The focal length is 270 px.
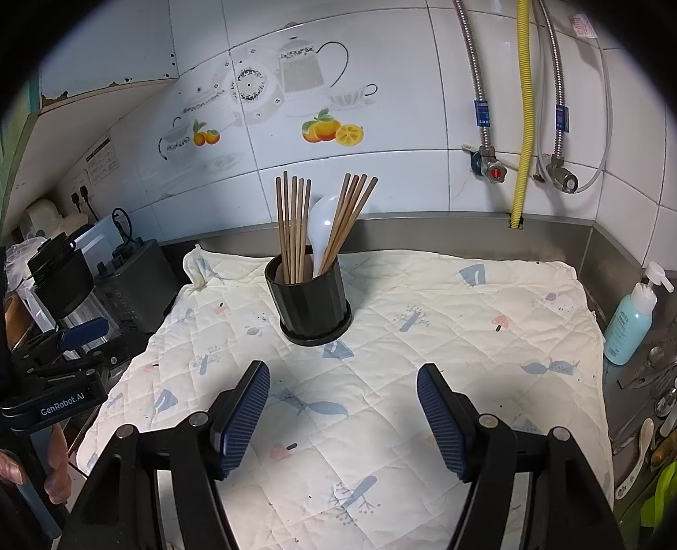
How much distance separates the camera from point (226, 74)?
1.153 ft

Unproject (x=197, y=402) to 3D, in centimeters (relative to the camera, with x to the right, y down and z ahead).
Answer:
(-20.5, 18.0, 32.0)

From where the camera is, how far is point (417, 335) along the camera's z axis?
0.364 m

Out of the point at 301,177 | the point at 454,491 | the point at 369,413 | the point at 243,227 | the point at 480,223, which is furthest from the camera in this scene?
the point at 243,227

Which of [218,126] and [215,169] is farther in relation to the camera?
[215,169]

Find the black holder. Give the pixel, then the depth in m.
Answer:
(312, 303), 0.348 m

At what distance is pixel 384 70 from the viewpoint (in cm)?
32.1

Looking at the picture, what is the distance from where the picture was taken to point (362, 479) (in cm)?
21.4

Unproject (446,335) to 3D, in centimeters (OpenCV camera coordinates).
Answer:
(15.1, 8.4, 35.2)

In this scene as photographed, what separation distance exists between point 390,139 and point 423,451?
1.406ft

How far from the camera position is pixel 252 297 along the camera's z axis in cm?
50.7

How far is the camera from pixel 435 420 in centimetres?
9.0

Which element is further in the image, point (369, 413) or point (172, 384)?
point (172, 384)

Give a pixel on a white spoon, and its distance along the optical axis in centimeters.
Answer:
[321,222], 39.9 centimeters

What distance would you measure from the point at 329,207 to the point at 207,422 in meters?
0.365

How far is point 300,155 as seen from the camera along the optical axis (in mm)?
430

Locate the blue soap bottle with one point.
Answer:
(630,317)

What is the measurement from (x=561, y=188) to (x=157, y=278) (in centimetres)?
77.2

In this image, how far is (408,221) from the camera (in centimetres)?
43.4

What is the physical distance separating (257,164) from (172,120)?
227mm
